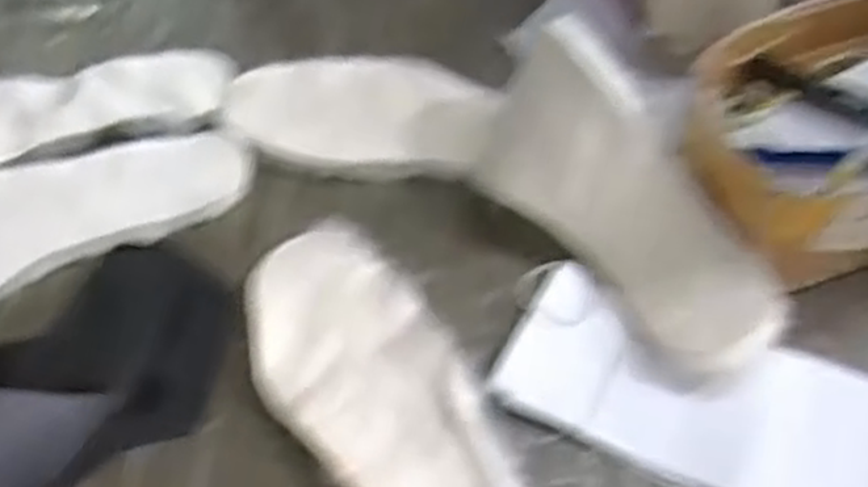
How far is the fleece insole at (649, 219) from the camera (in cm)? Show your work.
Edge pixels: (512, 73), (788, 324)
Real size: about 20.7 cm
Size in the image = sqrt((788 - 512)^2 + (324 - 73)^2) = 373 px
Focal length: about 1010 px
Depth = focal length * real size / size in the image = 1010 * 20.7 / 373 = 56.1 cm
